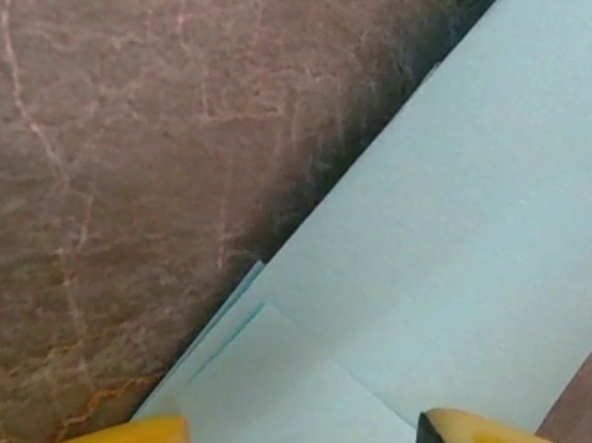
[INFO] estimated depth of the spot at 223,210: 9.1 cm
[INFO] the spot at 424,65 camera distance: 10.9 cm
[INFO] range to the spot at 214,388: 9.6 cm
